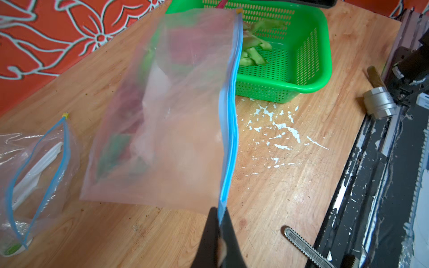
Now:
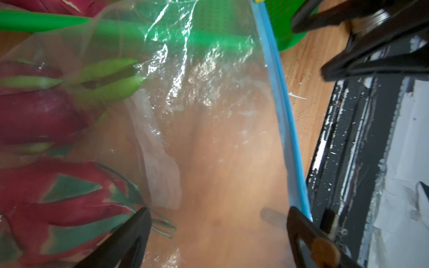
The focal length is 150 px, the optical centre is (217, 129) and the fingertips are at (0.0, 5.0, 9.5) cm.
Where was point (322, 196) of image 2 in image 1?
[342, 237]
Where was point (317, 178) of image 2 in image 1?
[337, 218]
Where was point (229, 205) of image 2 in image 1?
[256, 211]
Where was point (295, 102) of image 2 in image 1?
[319, 149]
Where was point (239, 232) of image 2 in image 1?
[260, 238]
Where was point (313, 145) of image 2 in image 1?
[334, 187]
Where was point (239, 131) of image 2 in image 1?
[272, 157]
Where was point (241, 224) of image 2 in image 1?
[263, 231]
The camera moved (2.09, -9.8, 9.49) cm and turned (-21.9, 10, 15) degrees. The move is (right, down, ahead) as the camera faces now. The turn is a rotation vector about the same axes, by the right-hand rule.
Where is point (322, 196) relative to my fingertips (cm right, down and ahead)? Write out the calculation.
Same point in image 1: (342, 237)
Lens distortion: small
Without the rotation = (342, 237) rotated by (21.9, -10, -15) degrees = (302, 136)
Parallax in y = 136 - 196 = -60 px
Pixels from centre = 136 - 129 = 7 px
Depth = (focal length · move down - pixels from centre · move ahead) / parallax = (150 · (-9.8) - 7 · 9.49) / (-60) = (-1470 - 66.43) / (-60) = -1536.43 / (-60) = 25.6 cm
Right of the camera ≈ 17.9 cm
Down from the camera ≈ 10.8 cm
From the fingertips = (right, down, depth) - fingertips = (17.9, 10.8, 25.6) - (0.0, 5.0, 9.5) = (17.9, 5.8, 16.1) cm
Would the fingertips close on that exact spot? no
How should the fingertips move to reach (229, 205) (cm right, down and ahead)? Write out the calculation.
Same point in image 1: (256, 211)
Lens distortion: small
Without the rotation = (256, 211) rotated by (21.9, -10, -15) degrees = (236, 138)
Parallax in y = 138 - 205 = -67 px
Pixels from centre = 138 - 129 = 9 px
Depth = (focal length · move down - pixels from centre · move ahead) / parallax = (150 · (-9.8) - 9 · 9.49) / (-67) = (-1470 - 85.41) / (-67) = -1555.41 / (-67) = 23.2 cm
Right of the camera ≈ 1.9 cm
Down from the camera ≈ 11.0 cm
From the fingertips = (right, down, depth) - fingertips = (1.9, 11.0, 23.2) - (0.0, 5.0, 9.5) = (1.9, 6.0, 13.7) cm
Would the fingertips close on that exact spot? no
